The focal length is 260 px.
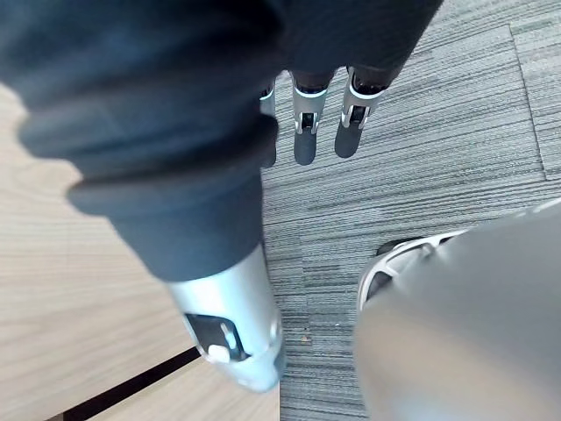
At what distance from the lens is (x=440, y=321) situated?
0.542 feet

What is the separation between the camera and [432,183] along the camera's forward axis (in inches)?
21.29

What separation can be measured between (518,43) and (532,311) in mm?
603

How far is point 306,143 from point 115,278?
29.6 cm

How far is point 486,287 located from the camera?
0.148 metres

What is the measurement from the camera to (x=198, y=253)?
6.4 cm

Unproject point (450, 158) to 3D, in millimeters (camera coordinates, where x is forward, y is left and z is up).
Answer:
(531, -353, 122)

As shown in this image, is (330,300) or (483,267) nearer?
(483,267)

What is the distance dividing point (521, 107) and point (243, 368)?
67.1 cm

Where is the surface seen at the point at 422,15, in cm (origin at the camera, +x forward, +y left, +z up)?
(6.8, -3.9, 5.3)

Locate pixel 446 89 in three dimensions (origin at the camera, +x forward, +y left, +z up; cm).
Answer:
(54.3, -35.3, 26.6)

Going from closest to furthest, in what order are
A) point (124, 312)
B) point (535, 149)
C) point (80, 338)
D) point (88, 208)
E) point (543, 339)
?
point (88, 208)
point (543, 339)
point (80, 338)
point (124, 312)
point (535, 149)

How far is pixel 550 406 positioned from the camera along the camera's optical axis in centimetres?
11.6

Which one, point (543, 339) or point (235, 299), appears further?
point (543, 339)

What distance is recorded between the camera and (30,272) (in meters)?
0.270

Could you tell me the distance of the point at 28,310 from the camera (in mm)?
264

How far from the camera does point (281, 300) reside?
25.75 inches

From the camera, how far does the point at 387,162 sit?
22.79 inches

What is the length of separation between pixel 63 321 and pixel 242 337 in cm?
30.3

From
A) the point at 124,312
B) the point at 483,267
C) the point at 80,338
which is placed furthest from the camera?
the point at 124,312

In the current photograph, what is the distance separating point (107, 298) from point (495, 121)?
2.322 ft

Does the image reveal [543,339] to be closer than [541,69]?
Yes

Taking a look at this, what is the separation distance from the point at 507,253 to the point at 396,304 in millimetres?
77
